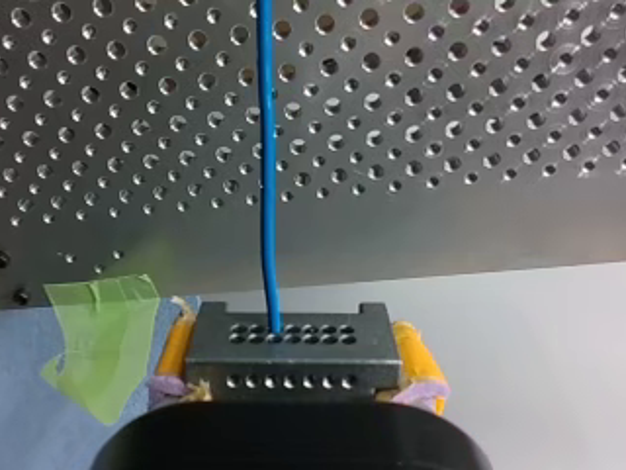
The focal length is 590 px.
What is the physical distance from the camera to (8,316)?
45.2cm

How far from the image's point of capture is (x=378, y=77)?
0.955 feet

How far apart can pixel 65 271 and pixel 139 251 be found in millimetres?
52

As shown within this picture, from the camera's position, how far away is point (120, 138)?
1.014 ft

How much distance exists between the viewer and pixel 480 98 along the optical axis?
29.8 centimetres

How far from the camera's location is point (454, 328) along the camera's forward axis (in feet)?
1.863

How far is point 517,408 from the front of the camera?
2.009ft

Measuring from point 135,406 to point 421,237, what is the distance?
0.289 meters

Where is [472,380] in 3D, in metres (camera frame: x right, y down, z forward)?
(0.160, 0.147, 0.598)

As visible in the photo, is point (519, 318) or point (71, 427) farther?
point (519, 318)

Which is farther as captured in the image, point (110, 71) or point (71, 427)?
point (71, 427)

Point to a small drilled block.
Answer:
[294,337]

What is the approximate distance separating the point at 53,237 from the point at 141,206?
0.201ft

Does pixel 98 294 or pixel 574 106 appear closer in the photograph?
pixel 574 106

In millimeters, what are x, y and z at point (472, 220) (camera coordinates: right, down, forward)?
(91, -8, 341)

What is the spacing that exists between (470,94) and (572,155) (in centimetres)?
6.9

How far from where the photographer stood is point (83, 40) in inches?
11.00

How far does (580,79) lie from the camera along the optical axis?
296 mm
